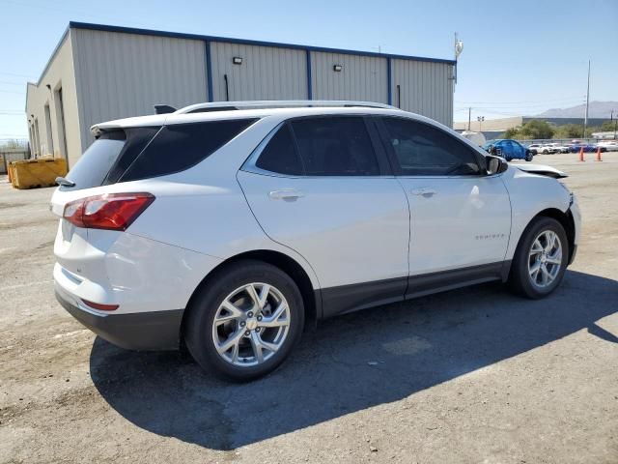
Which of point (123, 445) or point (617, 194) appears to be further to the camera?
point (617, 194)

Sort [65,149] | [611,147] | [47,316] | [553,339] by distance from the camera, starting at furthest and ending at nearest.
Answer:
[611,147] → [65,149] → [47,316] → [553,339]

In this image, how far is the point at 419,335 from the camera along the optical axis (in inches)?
165

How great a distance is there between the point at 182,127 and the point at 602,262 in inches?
215

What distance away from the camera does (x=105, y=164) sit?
10.9 ft

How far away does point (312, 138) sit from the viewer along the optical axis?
149 inches

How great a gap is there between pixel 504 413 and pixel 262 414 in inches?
55.1

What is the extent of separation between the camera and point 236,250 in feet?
10.7

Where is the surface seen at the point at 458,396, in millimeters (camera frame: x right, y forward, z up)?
(913, 3188, -1008)

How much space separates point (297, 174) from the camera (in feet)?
11.8

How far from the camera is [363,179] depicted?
12.7 ft

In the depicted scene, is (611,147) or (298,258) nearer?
(298,258)

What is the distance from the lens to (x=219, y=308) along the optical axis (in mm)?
3273

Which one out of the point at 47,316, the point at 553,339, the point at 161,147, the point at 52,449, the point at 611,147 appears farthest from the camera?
the point at 611,147

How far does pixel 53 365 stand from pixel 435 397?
8.85ft

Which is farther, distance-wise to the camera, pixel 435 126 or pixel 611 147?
pixel 611 147

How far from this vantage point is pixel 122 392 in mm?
3359

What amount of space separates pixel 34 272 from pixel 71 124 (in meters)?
15.6

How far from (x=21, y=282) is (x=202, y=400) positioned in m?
4.00

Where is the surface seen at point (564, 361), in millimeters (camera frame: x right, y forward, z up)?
(1787, 3643, -902)

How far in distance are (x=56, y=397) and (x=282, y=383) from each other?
1440 mm

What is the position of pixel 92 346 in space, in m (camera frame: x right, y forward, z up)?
(-1.71, 4.11, -0.90)

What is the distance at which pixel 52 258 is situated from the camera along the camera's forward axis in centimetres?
740
